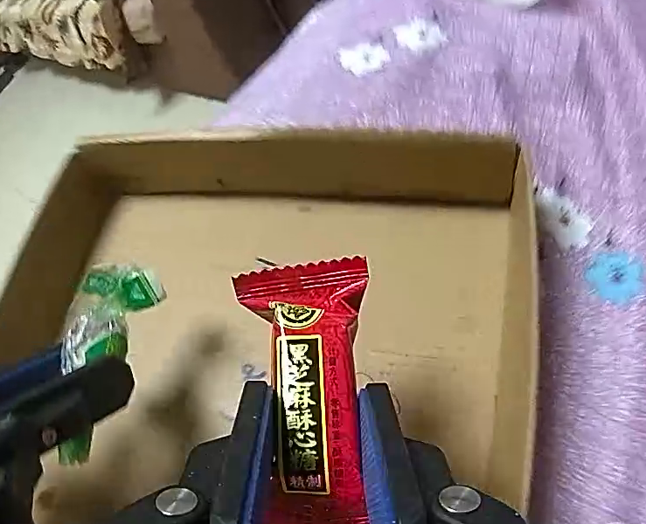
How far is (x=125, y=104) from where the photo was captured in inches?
65.99

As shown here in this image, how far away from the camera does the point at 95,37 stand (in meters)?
1.43

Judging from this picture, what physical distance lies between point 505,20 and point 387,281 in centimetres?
16.6

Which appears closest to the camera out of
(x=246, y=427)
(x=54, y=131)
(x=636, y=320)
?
(x=246, y=427)

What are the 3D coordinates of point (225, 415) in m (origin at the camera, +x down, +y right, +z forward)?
(0.056, -0.035, 0.187)

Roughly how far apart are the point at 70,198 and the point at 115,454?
0.391ft

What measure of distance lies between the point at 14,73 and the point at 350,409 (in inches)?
108.09

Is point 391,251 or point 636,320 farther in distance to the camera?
point 391,251

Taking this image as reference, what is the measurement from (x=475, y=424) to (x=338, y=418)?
7.3 cm

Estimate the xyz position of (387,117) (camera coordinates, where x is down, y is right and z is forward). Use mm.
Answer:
(-67, 30, 241)

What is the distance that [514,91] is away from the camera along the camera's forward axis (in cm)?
23.0

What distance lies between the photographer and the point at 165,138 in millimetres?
216

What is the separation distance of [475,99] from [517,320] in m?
0.12

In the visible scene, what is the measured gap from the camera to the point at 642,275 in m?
0.17

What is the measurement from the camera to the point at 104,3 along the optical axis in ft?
4.28

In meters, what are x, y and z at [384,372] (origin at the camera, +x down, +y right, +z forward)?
(0.038, 0.021, 0.183)

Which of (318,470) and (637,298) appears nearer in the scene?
(318,470)

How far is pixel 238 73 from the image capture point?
1334 mm

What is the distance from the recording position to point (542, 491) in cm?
15.1

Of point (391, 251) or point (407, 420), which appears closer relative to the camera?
point (407, 420)

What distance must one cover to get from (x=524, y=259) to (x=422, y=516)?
10.9 centimetres

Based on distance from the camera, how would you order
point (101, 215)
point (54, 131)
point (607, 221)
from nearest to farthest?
point (607, 221) < point (101, 215) < point (54, 131)

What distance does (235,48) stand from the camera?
128.1cm
